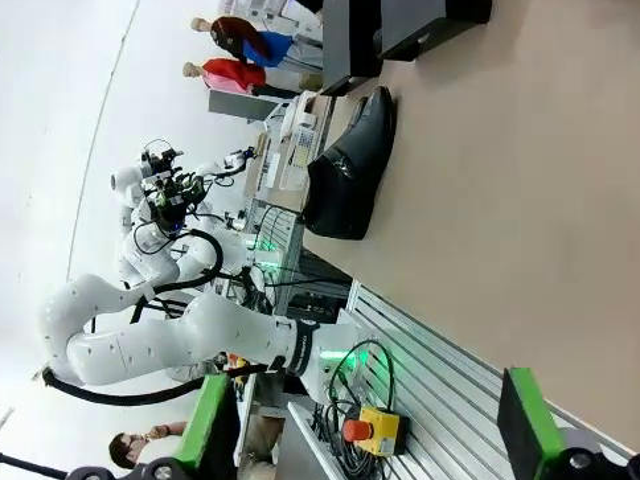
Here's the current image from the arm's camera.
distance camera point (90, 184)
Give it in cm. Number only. 461.0
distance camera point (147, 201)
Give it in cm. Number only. 117.5
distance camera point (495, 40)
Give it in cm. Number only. 51.5
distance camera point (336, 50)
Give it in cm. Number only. 97.1
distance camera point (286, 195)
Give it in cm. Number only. 225.7
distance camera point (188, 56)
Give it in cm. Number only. 488.3
